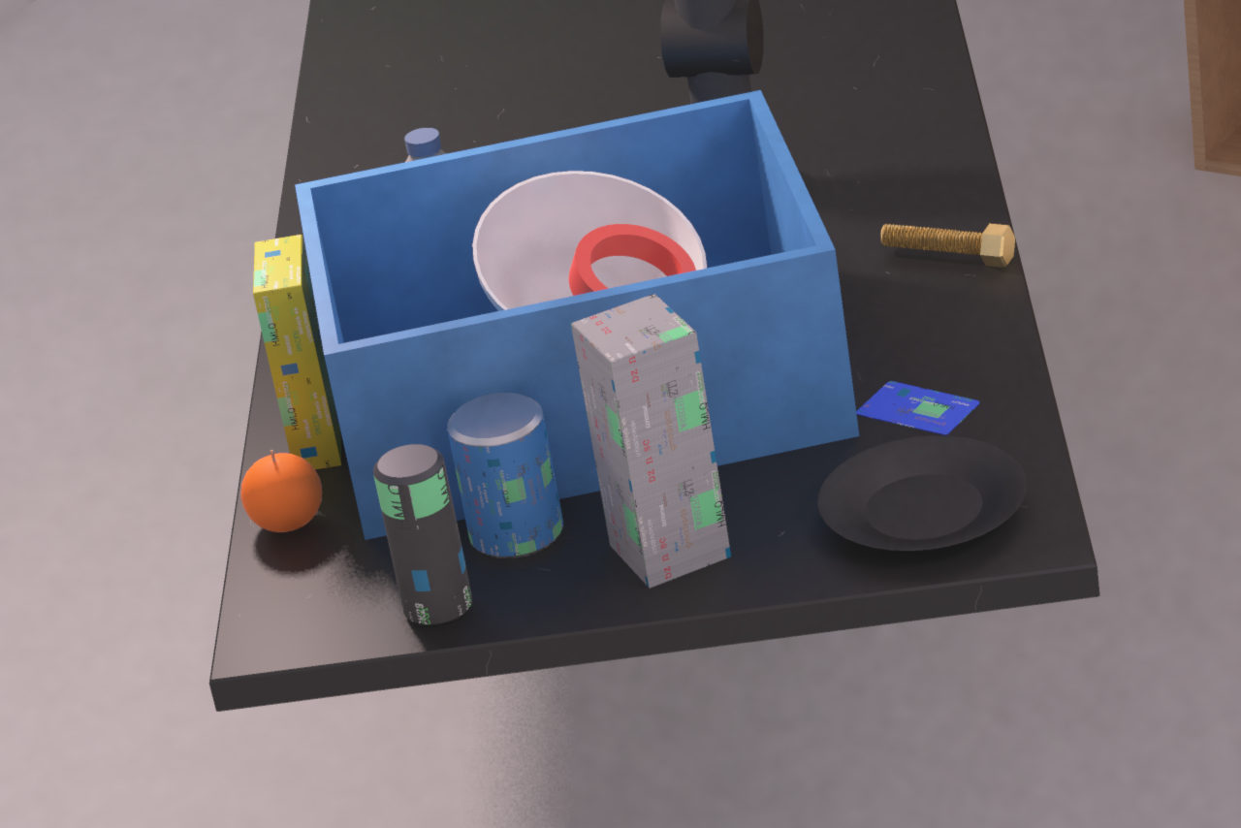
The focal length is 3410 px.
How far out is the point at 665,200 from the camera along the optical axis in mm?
2819

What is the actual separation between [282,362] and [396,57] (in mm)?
792

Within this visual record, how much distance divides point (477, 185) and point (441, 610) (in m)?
0.462

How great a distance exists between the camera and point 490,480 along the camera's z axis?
2.587 meters

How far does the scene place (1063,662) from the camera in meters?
3.564

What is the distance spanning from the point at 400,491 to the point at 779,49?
988 mm

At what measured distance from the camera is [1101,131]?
15.005 feet

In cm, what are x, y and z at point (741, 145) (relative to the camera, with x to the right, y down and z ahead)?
(10.2, -22.7, 288.6)

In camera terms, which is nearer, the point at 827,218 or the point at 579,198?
the point at 579,198

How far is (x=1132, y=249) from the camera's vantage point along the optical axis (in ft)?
14.066

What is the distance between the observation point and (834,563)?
2.557m

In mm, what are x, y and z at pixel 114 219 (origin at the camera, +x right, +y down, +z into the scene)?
(-710, -273, 4782)

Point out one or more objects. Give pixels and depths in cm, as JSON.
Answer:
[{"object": "box", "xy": [296, 350], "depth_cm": 272.6}, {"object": "card", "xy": [917, 407], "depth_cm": 272.8}]

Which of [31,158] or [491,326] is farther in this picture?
[31,158]

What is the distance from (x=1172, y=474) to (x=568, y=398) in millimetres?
1364

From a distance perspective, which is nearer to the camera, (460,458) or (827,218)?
(460,458)

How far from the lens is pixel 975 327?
2.825 meters

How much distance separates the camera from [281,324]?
2.713 metres
